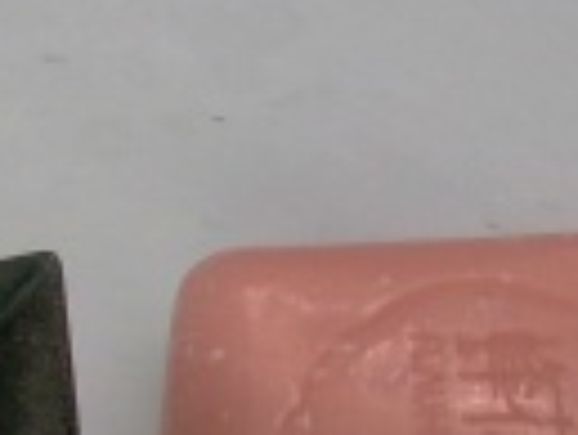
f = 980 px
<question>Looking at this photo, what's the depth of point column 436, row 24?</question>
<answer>19cm.</answer>
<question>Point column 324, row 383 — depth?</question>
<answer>11cm.</answer>
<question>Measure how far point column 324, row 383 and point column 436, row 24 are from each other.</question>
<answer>9cm.</answer>
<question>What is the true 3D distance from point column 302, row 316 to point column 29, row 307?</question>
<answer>4cm.</answer>
